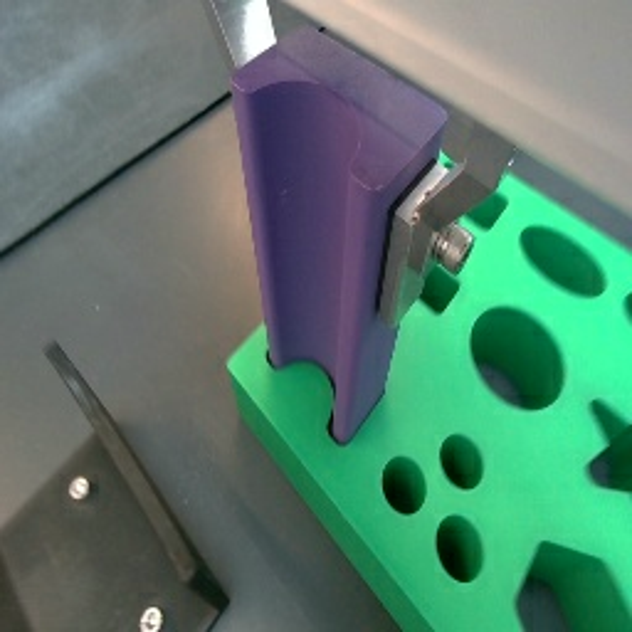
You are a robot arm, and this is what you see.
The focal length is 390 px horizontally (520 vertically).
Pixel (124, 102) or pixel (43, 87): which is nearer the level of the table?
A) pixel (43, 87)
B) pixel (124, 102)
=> B)
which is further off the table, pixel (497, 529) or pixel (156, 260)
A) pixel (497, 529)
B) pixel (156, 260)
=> A)
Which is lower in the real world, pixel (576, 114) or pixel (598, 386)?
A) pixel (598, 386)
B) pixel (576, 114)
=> A)
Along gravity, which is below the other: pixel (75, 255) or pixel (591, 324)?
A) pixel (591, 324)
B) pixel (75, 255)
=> B)
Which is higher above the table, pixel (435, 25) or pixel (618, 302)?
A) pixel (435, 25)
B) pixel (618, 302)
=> A)
